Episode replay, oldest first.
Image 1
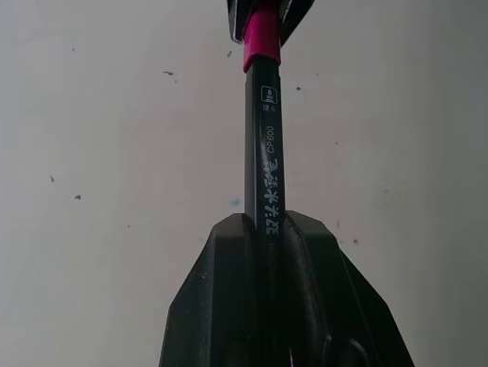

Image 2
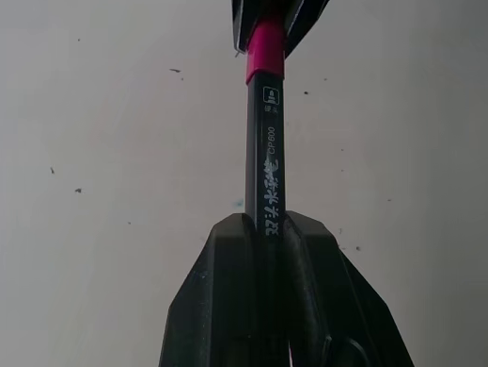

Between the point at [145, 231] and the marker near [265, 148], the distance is 0.08 m.
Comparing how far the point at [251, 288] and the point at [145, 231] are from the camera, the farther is the point at [145, 231].
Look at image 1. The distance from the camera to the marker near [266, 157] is 0.10 m.
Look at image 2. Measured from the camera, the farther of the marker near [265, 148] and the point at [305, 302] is the marker near [265, 148].
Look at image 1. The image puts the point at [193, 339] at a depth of 0.06 m.
